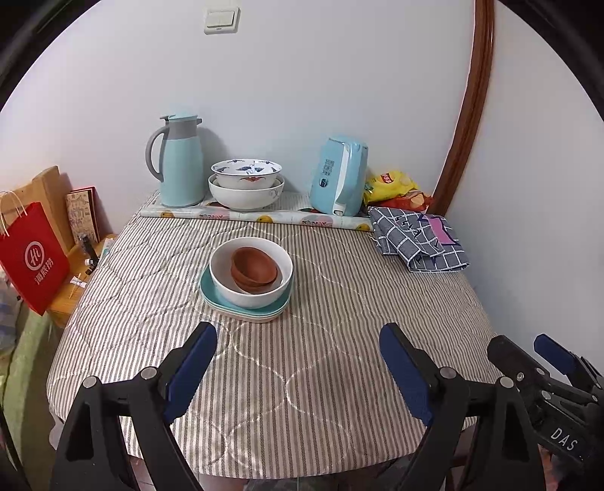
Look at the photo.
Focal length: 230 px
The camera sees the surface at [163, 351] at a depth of 27.7 centimeters.
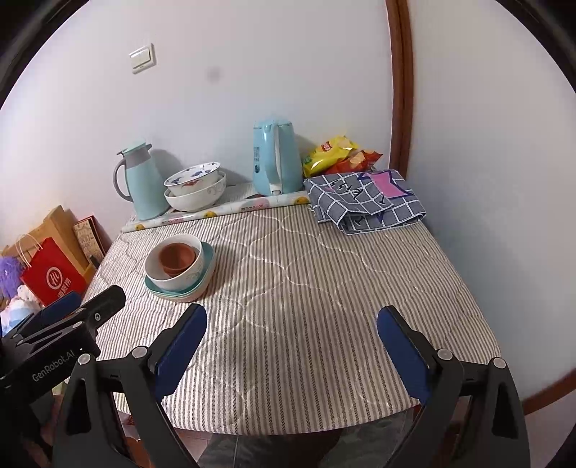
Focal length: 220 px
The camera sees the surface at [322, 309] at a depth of 34.8 centimeters.
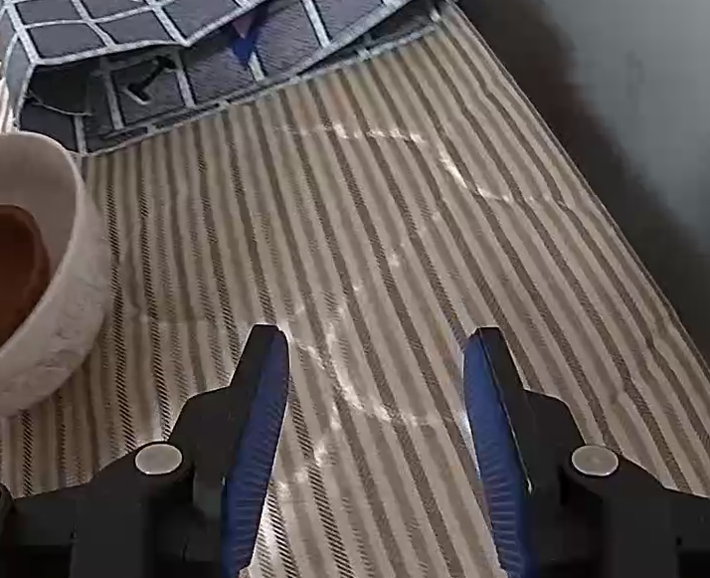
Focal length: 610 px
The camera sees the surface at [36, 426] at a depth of 22.2 centimeters.
